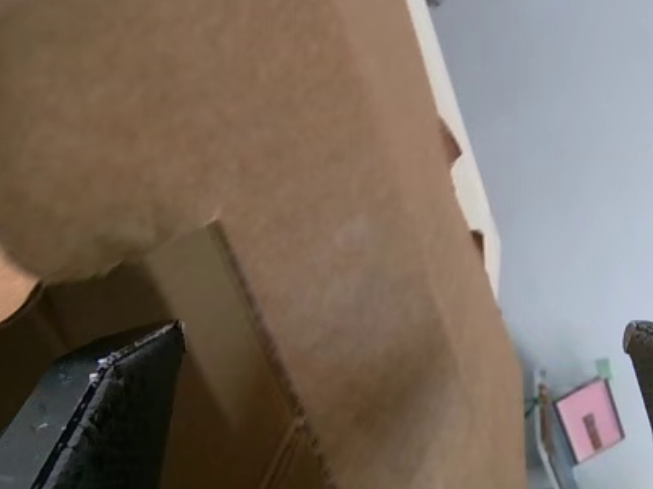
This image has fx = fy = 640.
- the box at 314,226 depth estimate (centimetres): 9.6
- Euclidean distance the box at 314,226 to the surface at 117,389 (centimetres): 3.7
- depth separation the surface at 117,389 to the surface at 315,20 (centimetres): 2.7
